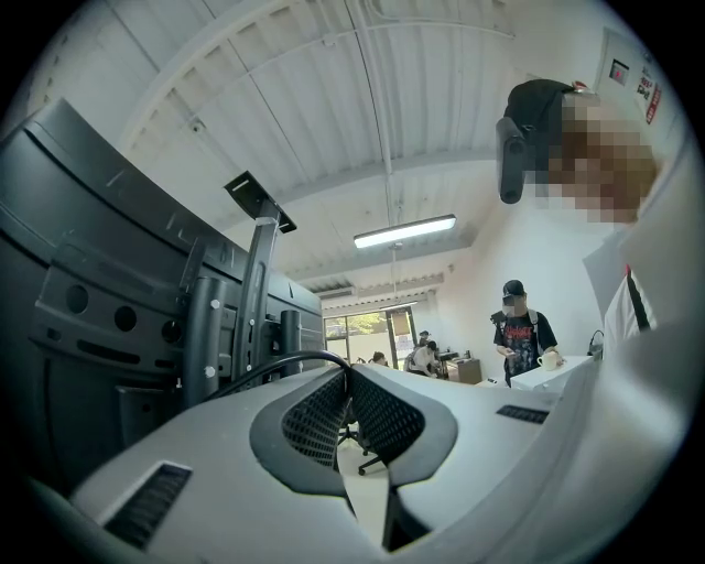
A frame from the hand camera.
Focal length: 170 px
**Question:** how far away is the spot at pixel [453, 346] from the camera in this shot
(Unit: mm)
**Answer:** approx. 3995 mm

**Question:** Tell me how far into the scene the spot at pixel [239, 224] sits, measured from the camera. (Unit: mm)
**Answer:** approx. 1705 mm

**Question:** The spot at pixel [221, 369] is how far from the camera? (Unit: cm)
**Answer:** approx. 21.8 cm

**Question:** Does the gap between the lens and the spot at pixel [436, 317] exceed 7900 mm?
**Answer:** no

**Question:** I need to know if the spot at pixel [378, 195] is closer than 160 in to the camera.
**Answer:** yes

